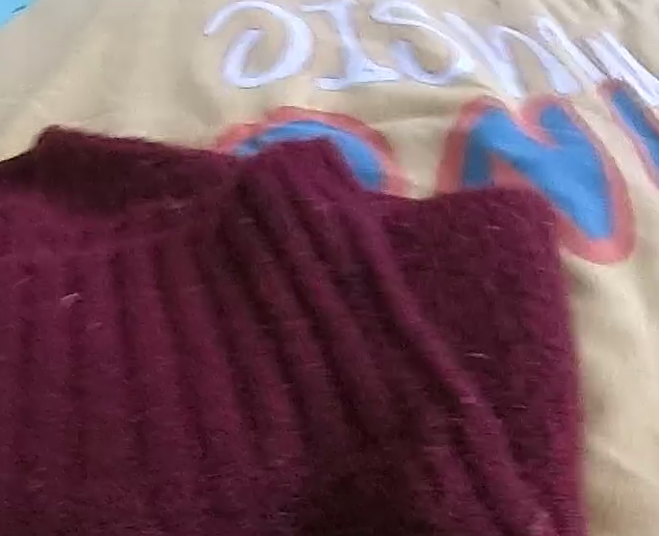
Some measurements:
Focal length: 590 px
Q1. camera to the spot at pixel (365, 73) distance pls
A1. Roughly 27.5 cm.

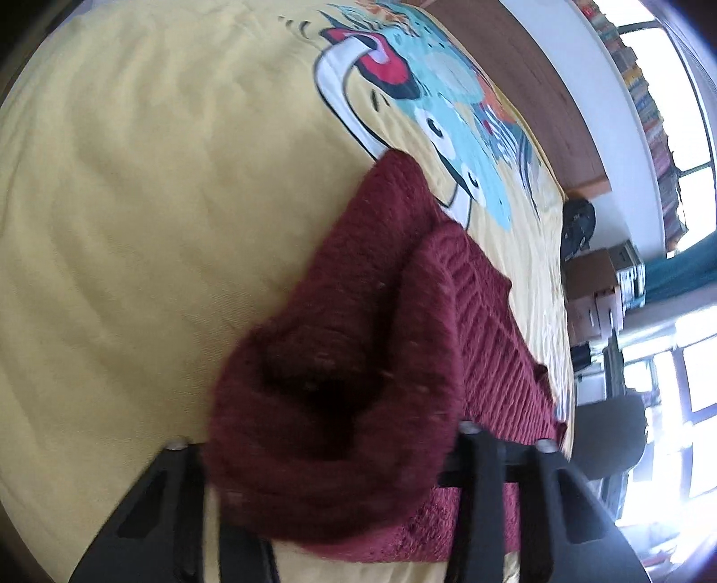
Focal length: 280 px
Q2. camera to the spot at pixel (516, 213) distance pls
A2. Roughly 55.6 cm.

